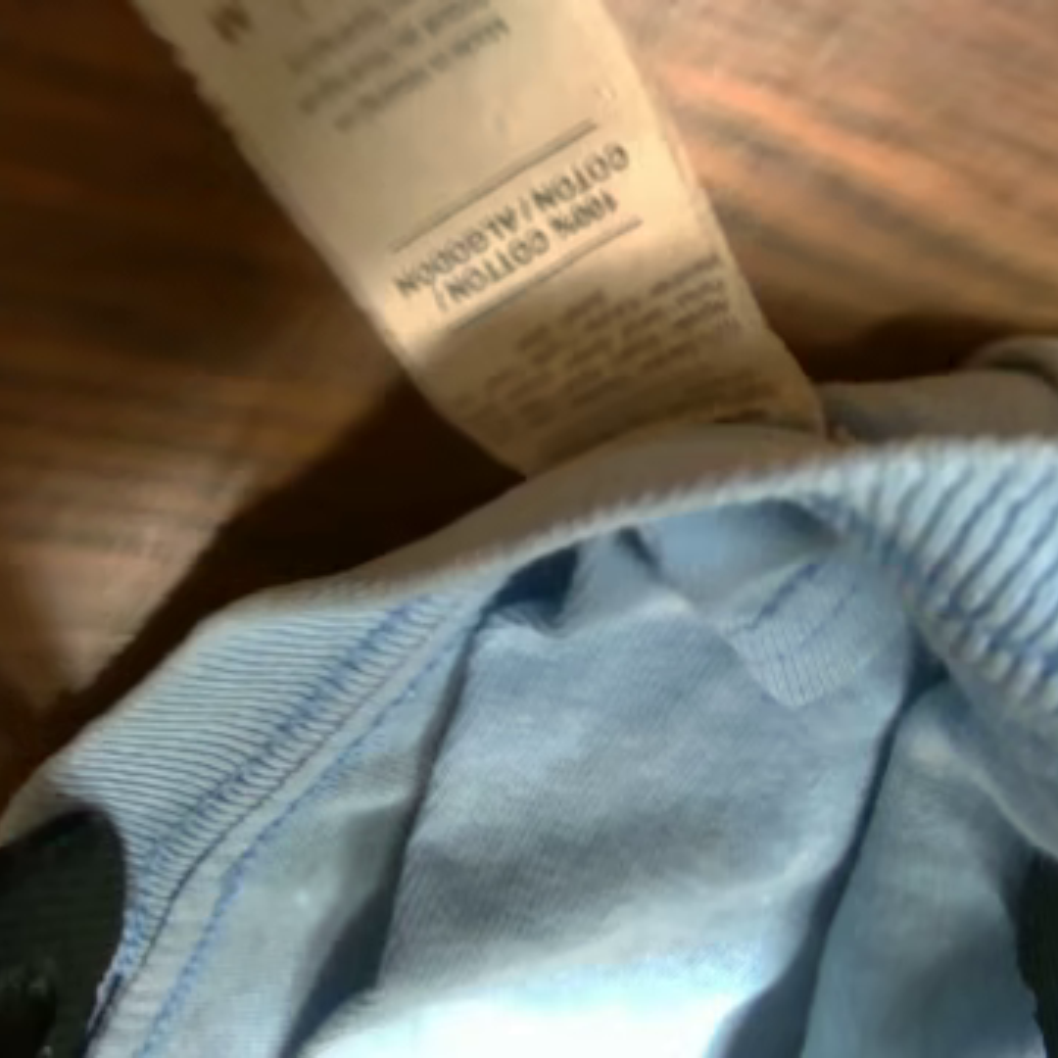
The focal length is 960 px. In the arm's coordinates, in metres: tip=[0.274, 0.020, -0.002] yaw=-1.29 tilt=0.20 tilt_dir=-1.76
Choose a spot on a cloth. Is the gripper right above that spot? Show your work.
Cloth: at (603, 783)
Where the gripper would land: (563, 857)
Offset right in the image ≈ 0.004 m
Offset up in the image ≈ 0.008 m
Image right, in the arm's axes = (cos(yaw), sin(yaw)) = (cos(-1.29), sin(-1.29)) = (0.277, -0.961)
Image up, in the arm's axes = (-sin(yaw), cos(yaw)) = (0.961, 0.277)
Move = offset right × image right + offset up × image up = 0.004 × (0.277, -0.961) + 0.008 × (0.961, 0.277) = (0.009, -0.002) m
New position = tip + move = (0.274, 0.020) + (0.009, -0.002) = (0.283, 0.018) m
Length of the move = √(0.009² + (-0.002)²) = 0.009 m
Lined up (within 0.02 m)? 0.009 < 0.02, so yes
